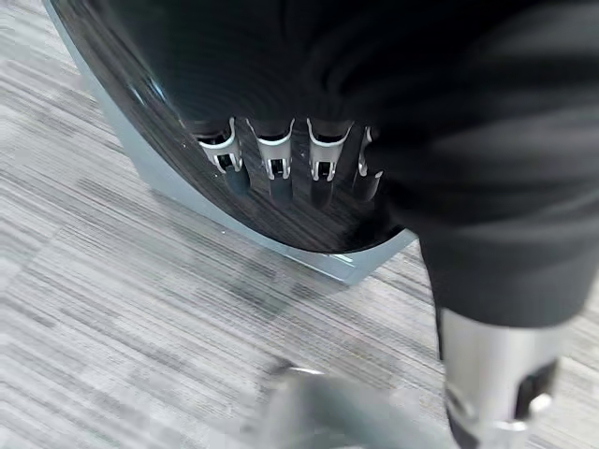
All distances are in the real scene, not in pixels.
| Euclidean point [76, 290]–point [217, 274] | 29.2cm |
| depth at point [19, 313] | 59.4cm |
| viewer distance to point [374, 329] | 61.9cm |
